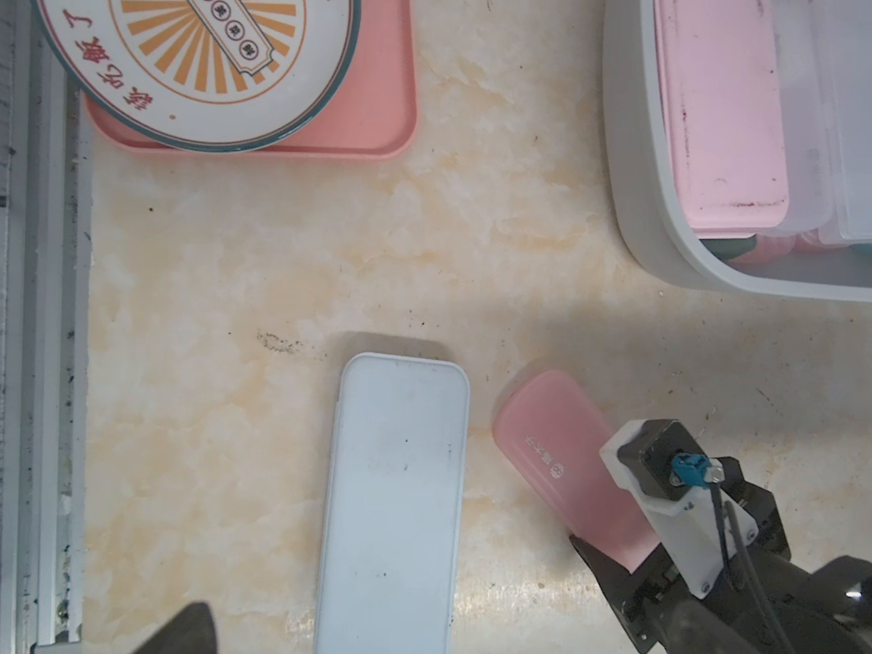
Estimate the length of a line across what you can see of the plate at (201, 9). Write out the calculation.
Real size ≈ 19.2 cm
Opposite edges: (44, 30), (357, 30)
Apparent size = 357 - 44 = 313 px
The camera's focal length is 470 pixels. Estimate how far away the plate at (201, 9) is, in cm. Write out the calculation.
Depth = focal length * real size / apparent size = 470 * 19.2 / 313 = 28.8 cm
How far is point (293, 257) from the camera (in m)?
0.333
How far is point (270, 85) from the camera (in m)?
0.326
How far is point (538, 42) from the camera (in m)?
0.380
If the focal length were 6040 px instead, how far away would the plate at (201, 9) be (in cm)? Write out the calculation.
Depth = focal length * real size / apparent size = 6040 * 19.2 / 313 = 370.5 cm
